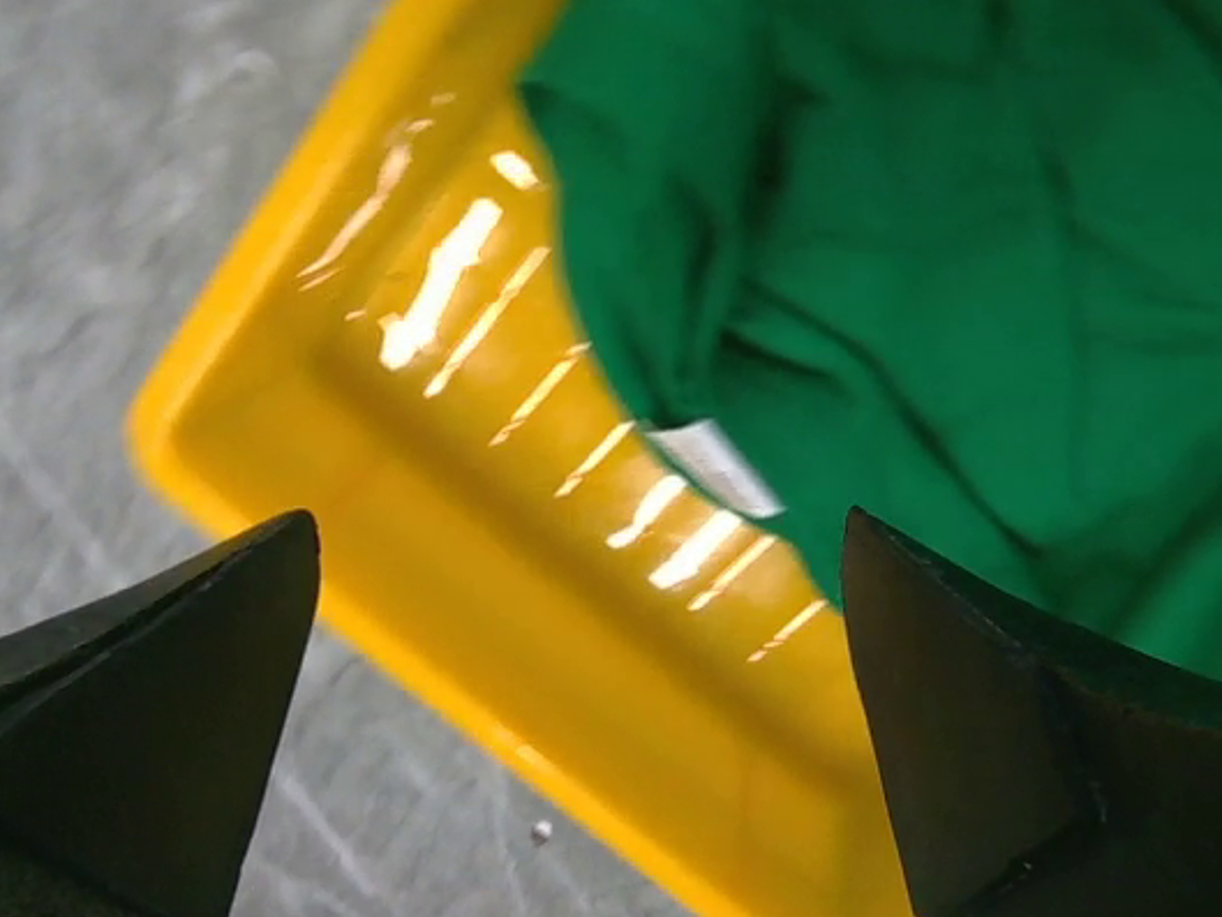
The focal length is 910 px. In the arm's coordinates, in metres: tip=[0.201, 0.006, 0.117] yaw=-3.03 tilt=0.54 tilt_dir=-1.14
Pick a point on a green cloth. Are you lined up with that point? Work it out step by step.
Green cloth: at (941, 165)
Where the gripper would land: (652, 386)
Error right in the image ≈ 0.062 m
Error up in the image ≈ 0.054 m
Image right, in the arm's axes = (cos(yaw), sin(yaw)) = (cos(-3.03), sin(-3.03)) = (-0.994, -0.111)
Image up, in the arm's axes = (-sin(yaw), cos(yaw)) = (0.111, -0.994)
Move = error right × image right + error up × image up = 0.062 × (-0.994, -0.111) + 0.054 × (0.111, -0.994) = (-0.056, -0.061) m
Target = tip + move = (0.201, 0.006) + (-0.056, -0.061) = (0.145, -0.055) m
Length of the move = √((-0.056)² + (-0.061)²) = 0.083 m
Lined up (within 0.02 m)? 0.083 ≥ 0.02, so no
